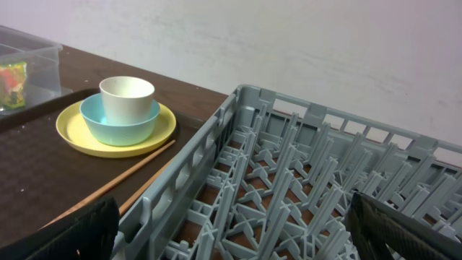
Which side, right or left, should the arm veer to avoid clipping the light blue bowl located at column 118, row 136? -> right
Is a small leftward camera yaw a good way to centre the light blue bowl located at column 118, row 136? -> yes
